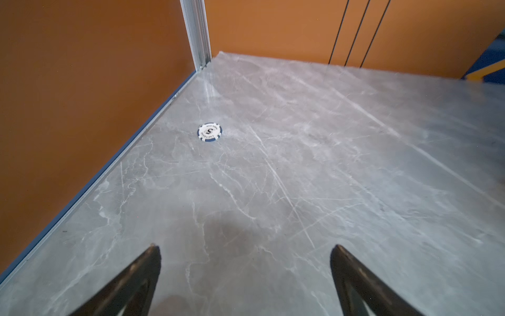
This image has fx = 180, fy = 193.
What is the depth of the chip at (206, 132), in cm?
29.2
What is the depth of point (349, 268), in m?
0.08
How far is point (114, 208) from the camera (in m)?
0.21
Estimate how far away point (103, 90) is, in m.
0.28
